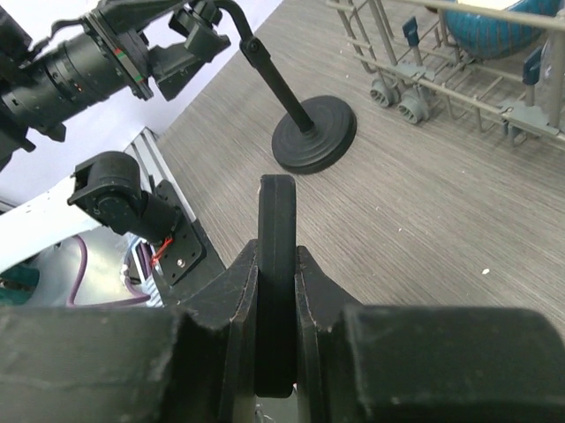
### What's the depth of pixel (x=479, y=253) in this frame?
Maybe 28.0 centimetres.

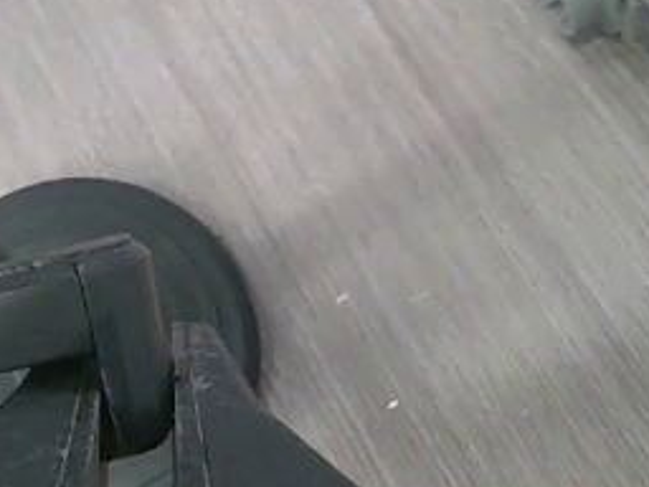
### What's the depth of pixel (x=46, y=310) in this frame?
Maybe 10.7 centimetres.

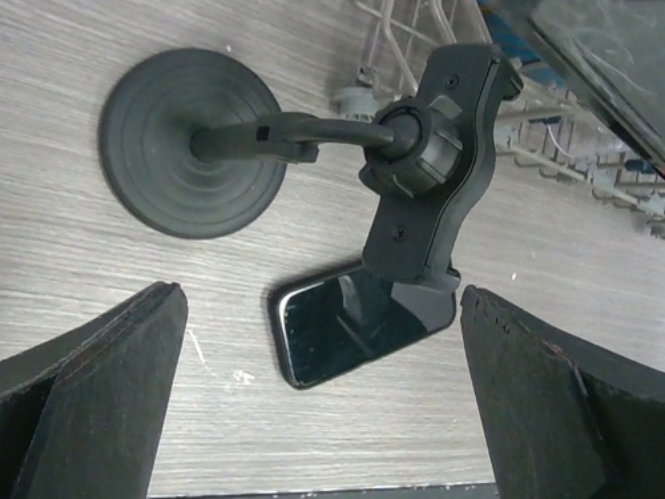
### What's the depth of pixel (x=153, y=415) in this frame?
Maybe 12.3 centimetres.

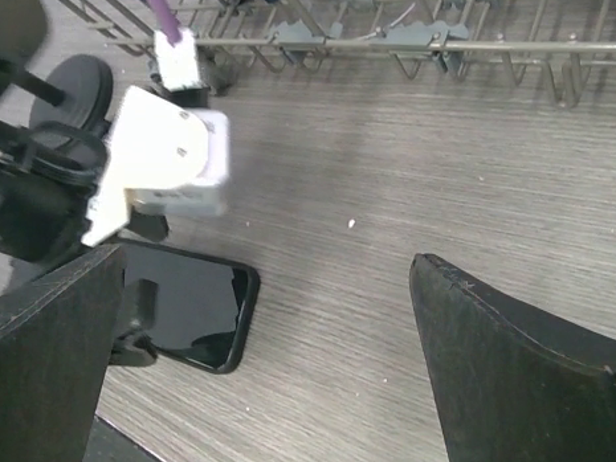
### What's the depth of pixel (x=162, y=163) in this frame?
Maybe 19.9 centimetres.

